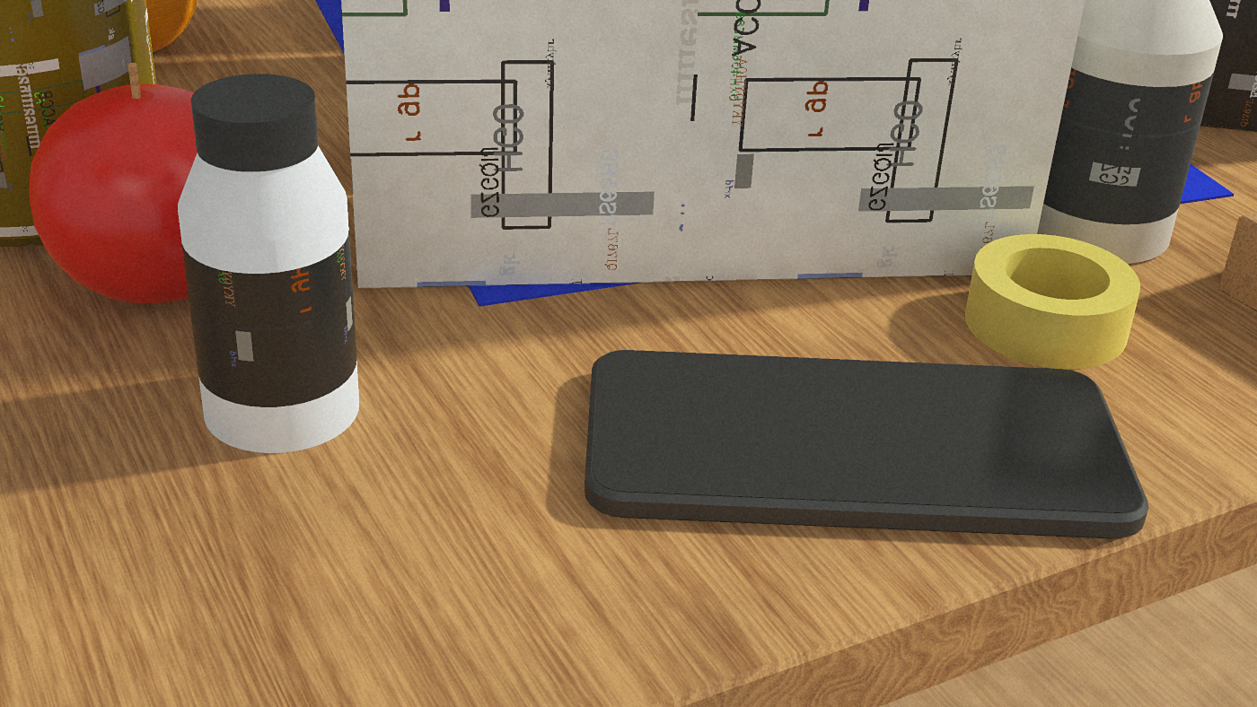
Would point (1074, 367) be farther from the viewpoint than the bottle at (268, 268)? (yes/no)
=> Yes
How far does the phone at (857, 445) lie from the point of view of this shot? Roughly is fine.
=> Around 42 cm
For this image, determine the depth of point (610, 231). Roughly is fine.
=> Around 49 cm
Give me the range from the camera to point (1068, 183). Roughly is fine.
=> Around 52 cm
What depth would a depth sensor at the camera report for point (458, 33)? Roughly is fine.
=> Around 45 cm
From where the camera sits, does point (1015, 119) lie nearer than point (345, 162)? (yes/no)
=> Yes
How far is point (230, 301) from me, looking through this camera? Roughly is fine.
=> Around 40 cm
